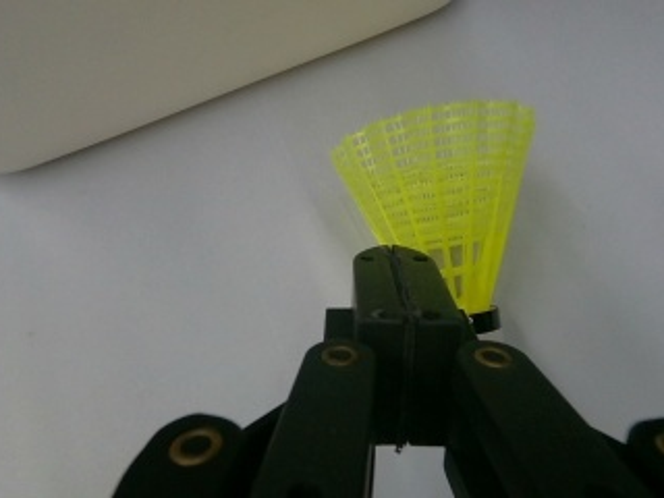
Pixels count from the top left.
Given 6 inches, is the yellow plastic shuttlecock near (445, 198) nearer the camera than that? Yes
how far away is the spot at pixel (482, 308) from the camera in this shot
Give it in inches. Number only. 5.0
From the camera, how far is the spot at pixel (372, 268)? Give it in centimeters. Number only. 9.7
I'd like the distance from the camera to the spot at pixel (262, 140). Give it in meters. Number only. 0.190
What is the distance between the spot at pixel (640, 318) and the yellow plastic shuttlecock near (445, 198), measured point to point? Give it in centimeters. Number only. 9.0
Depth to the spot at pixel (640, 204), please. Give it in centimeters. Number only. 16.7
